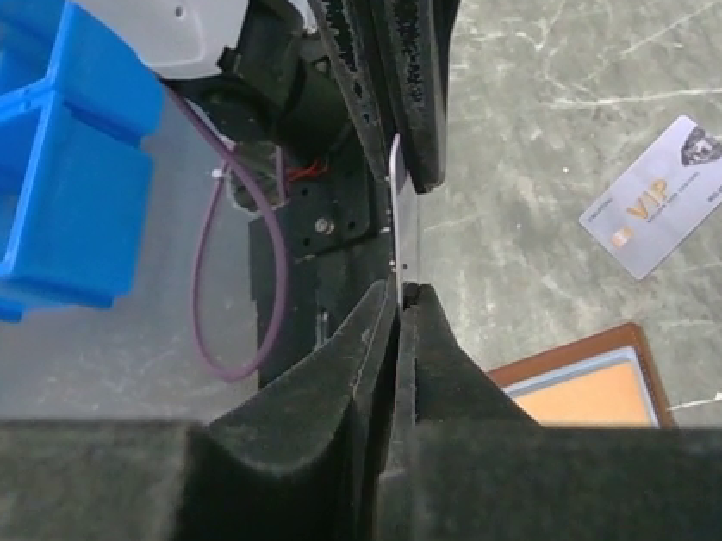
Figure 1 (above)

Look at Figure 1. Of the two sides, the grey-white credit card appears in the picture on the right.
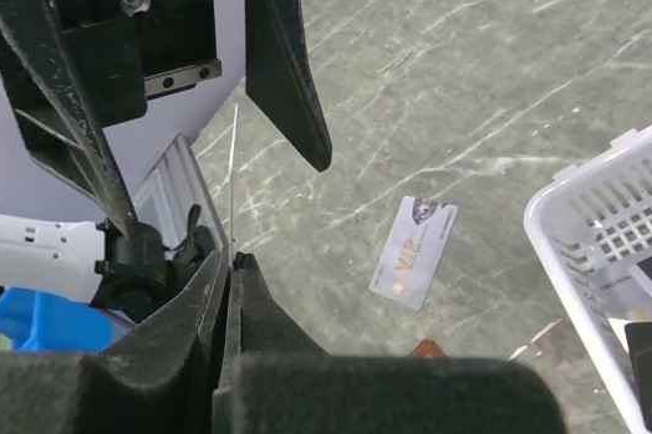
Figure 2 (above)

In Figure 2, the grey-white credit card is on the right.
